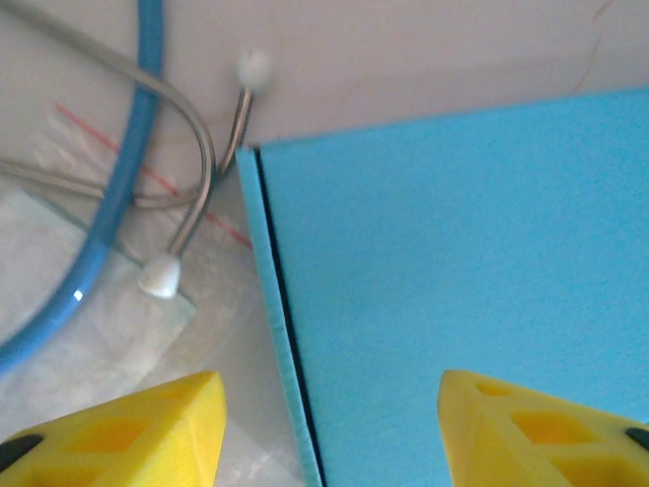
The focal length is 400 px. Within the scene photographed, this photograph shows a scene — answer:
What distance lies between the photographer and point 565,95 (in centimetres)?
16.9

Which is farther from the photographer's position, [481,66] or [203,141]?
[481,66]

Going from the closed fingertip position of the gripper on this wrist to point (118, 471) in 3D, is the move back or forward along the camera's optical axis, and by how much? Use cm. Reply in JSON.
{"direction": "back", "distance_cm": 3.8}

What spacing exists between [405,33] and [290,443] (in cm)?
16.3

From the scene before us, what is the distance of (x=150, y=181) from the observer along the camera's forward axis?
0.13 metres

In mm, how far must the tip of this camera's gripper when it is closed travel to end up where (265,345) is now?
58

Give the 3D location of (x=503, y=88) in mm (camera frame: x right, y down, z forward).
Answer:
(73, -63, 163)

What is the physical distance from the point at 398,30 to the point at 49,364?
170 millimetres

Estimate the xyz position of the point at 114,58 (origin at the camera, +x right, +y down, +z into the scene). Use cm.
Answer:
(-6.7, -5.8, 12.5)

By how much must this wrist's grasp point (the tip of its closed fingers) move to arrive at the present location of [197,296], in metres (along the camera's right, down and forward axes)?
(-0.046, -0.016, 0.046)

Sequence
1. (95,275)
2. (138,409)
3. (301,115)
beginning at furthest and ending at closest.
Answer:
(301,115) > (95,275) > (138,409)

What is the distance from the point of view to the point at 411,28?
152 mm

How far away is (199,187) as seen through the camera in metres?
0.13

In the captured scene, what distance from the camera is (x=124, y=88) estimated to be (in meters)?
0.13

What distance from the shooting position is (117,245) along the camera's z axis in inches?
5.15

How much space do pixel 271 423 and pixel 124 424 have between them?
0.285ft

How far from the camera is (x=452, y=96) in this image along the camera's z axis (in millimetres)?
158

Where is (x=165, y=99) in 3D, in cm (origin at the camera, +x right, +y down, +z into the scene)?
(-5.2, -4.6, 12.9)

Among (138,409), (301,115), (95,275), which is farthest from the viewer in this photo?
(301,115)

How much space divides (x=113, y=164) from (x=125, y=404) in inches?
3.38

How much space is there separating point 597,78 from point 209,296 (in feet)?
0.61

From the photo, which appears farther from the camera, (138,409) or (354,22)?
(354,22)

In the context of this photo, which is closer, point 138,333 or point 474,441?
point 474,441

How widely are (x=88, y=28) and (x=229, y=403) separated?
13.5 cm

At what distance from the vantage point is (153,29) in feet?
0.41

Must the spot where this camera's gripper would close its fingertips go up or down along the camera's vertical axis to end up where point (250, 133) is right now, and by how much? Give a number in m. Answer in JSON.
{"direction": "up", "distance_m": 0.074}

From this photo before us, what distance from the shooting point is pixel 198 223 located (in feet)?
0.43
